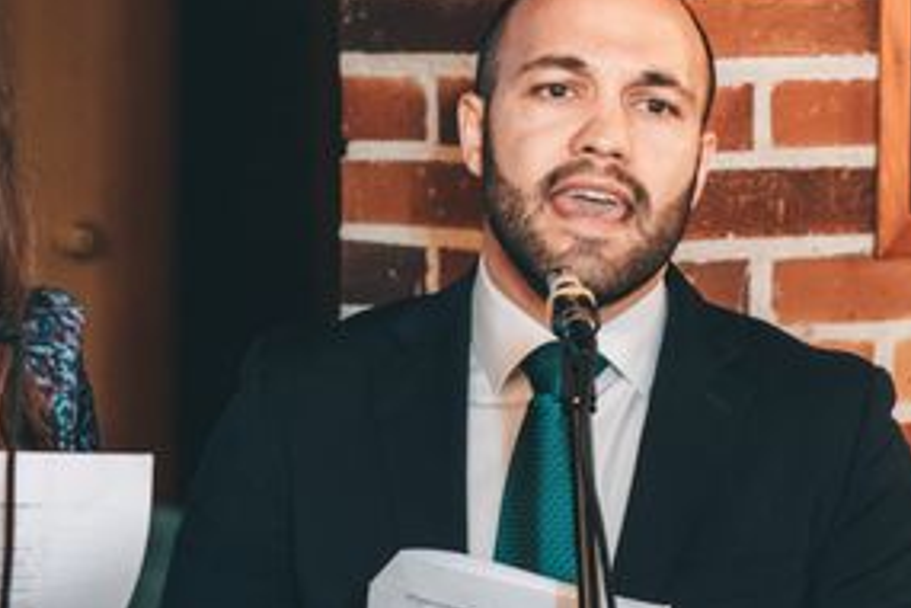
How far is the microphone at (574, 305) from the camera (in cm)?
205.2
